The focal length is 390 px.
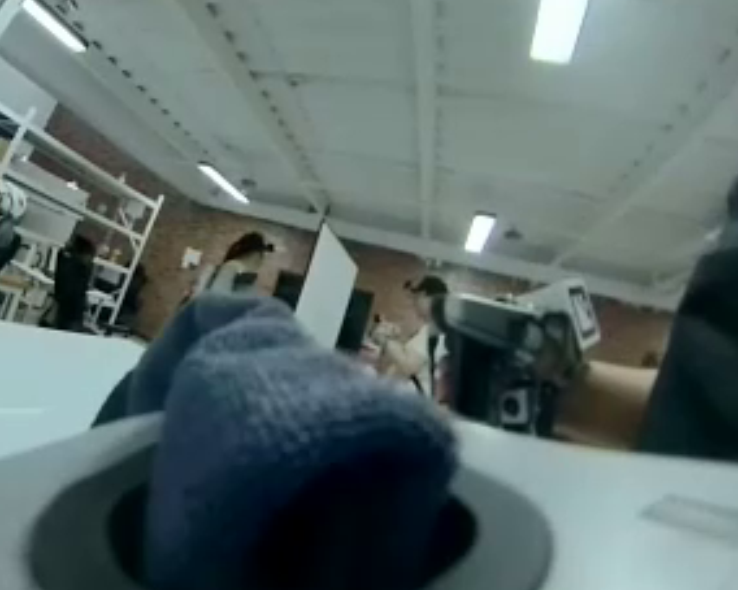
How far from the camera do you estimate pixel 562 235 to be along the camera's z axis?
428.7cm

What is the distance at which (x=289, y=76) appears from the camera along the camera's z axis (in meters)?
2.69

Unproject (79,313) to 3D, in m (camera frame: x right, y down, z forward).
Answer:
(-1.861, 0.199, 2.133)

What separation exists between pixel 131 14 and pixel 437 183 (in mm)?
3297

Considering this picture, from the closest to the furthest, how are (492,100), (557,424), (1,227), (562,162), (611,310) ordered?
(557,424) → (1,227) → (492,100) → (562,162) → (611,310)

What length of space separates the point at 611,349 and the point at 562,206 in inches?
79.31

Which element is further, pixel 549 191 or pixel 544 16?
pixel 549 191

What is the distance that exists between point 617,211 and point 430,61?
2.22 meters

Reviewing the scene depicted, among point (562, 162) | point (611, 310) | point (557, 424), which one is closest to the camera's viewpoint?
point (557, 424)

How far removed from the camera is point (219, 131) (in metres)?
3.86

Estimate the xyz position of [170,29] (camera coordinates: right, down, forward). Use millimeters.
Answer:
(-1416, -1972, 2214)

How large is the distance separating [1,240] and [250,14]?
6.670 feet

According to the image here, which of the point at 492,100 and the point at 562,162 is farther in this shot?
the point at 562,162

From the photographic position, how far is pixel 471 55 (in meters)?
2.12

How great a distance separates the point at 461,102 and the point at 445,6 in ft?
2.90

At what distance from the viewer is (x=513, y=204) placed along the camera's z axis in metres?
4.09

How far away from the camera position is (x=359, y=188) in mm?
4653

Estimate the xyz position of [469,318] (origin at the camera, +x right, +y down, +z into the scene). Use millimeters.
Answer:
(81, 20, 332)

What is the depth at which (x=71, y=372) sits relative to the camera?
32.0cm

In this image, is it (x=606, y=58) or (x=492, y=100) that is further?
(x=492, y=100)

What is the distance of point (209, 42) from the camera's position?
213.1cm

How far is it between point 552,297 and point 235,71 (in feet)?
9.70

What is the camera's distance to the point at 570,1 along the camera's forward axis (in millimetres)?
1186
